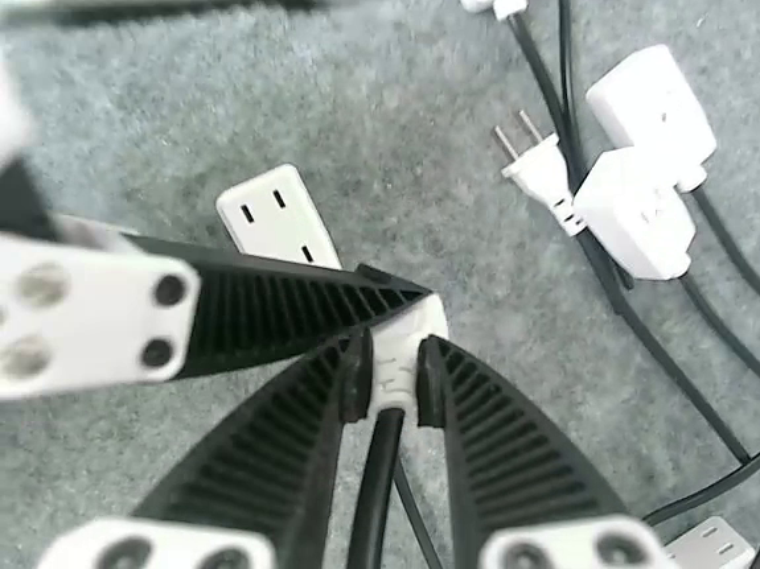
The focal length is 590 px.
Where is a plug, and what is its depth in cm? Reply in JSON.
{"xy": [644, 103], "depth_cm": 23.0}
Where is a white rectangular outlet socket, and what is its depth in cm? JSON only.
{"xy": [711, 545], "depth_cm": 25.5}
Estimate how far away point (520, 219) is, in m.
0.25
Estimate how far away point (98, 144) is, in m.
0.22
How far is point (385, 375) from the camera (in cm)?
13.6
